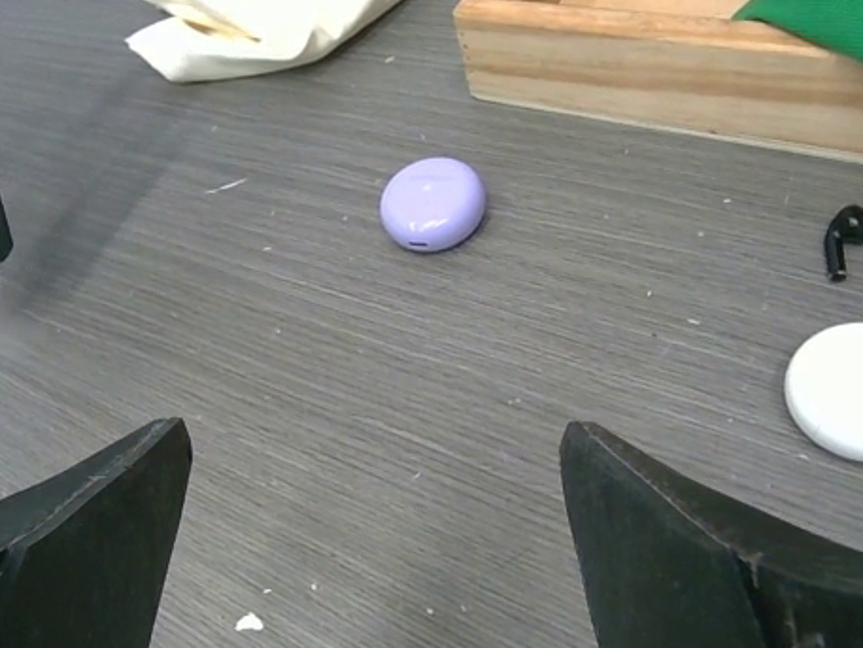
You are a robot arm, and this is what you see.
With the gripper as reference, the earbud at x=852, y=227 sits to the right.
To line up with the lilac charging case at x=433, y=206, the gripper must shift right.
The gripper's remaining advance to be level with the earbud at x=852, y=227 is 135 mm.
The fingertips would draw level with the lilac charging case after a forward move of 179 mm.
